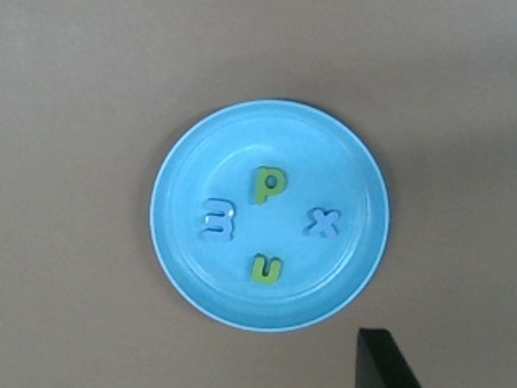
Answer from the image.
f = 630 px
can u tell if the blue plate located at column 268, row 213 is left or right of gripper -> Right
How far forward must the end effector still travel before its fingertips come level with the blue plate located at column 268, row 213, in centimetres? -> 38.0 cm
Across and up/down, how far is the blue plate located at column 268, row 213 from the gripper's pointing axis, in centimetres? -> Right by 5.9 cm, down by 4.6 cm
